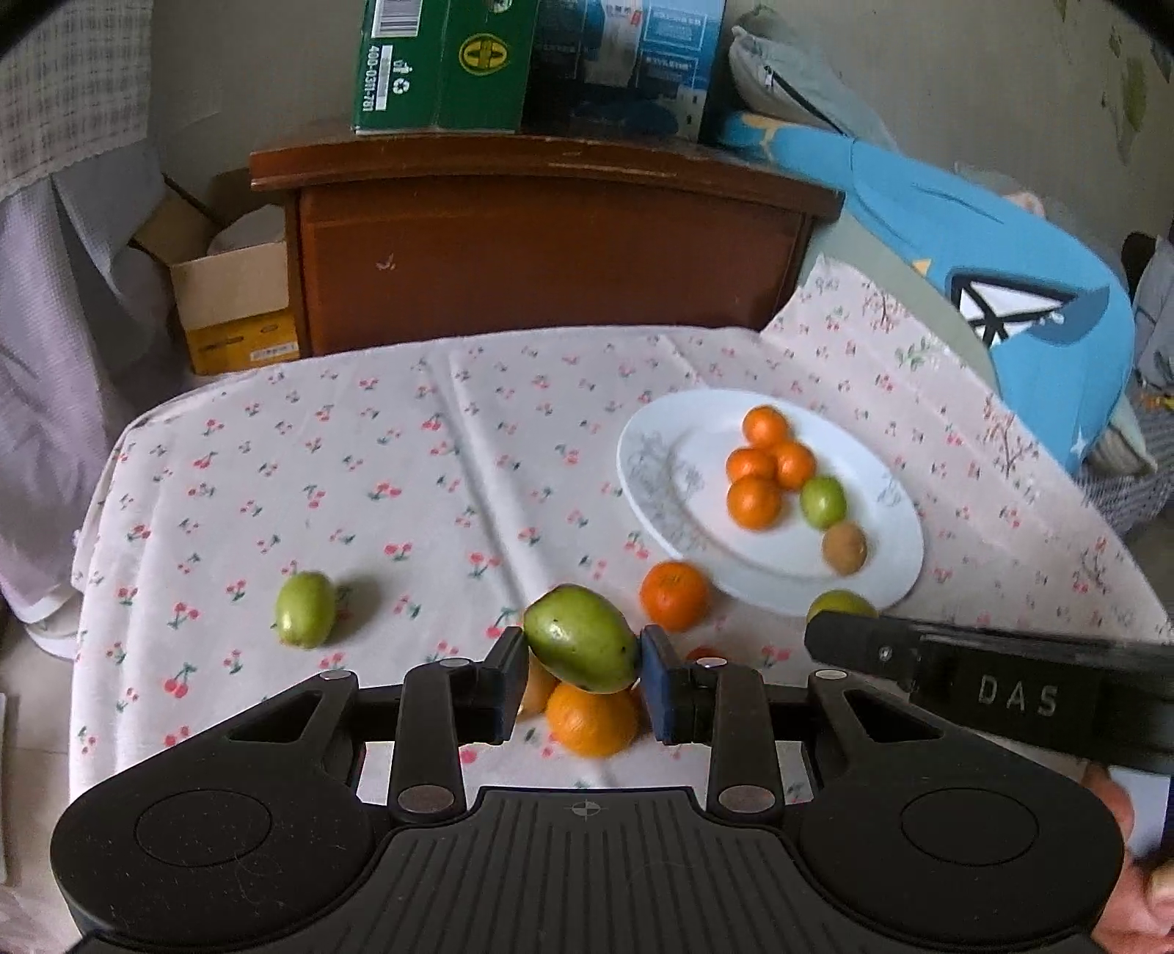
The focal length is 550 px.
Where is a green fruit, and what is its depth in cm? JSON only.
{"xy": [577, 634], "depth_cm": 13.7}
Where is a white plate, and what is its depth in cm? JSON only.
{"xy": [679, 442], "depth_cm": 34.7}
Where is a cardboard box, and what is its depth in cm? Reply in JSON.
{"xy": [450, 64], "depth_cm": 25.6}
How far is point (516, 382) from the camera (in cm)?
37.7
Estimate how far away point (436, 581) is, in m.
0.249
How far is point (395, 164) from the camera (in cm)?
28.9
